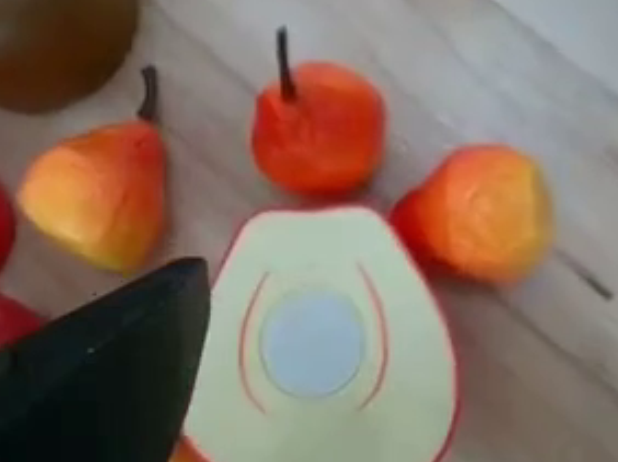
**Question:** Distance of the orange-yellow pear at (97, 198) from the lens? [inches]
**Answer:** 6.0 inches

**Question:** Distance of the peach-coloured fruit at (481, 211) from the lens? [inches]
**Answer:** 5.5 inches

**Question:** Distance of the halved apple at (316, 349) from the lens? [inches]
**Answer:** 5.5 inches

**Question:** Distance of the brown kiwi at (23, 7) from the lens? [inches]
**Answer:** 6.2 inches

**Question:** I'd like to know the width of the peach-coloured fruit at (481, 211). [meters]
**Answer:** 0.031 meters

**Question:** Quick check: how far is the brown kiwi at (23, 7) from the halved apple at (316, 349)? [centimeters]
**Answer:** 10.0 centimeters

